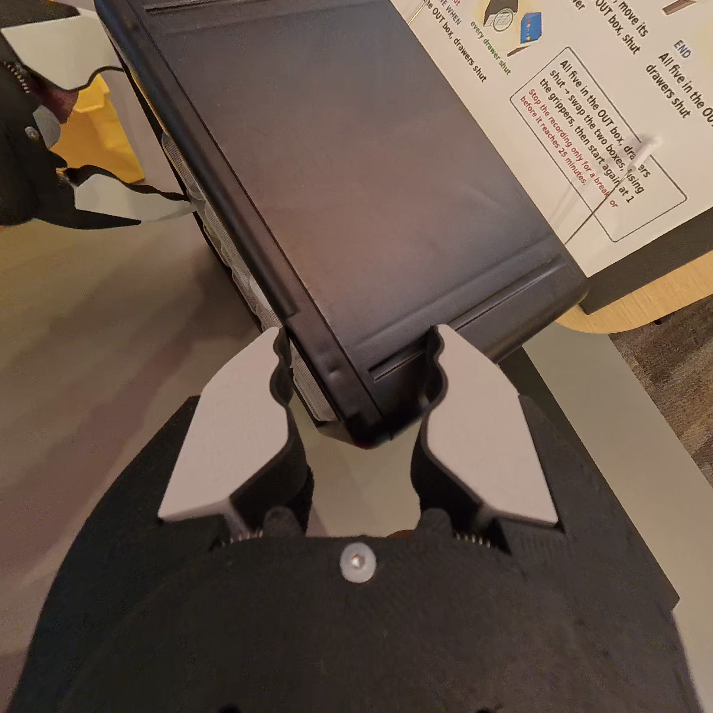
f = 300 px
(1) From this vantage point, how far off is the surface at [324, 149]? Answer in a sentence.
Solution: The surface at [324, 149] sits about 6.0 inches away.
(2) How far does the camera sit from the surface at [393, 168]? Tell me briefly.
Solution: 6.2 inches from the camera.
(3) In the actual world, the surface at [546, 488] is how far from the surface at [62, 297]? Tell me briefly.
Solution: Roughly 16.9 inches.
(4) Would the surface at [23, 68] be farther from the viewpoint than the surface at [454, 520]? (yes/no)
Solution: yes
(5) Which of these two is further from the camera: the surface at [152, 101], the surface at [546, 488]? Tell me briefly.
Solution: The surface at [152, 101].
(6) What distance separates the surface at [324, 149] from the surface at [152, 101]? Tell me briefly.
Solution: Straight line: 3.3 inches.
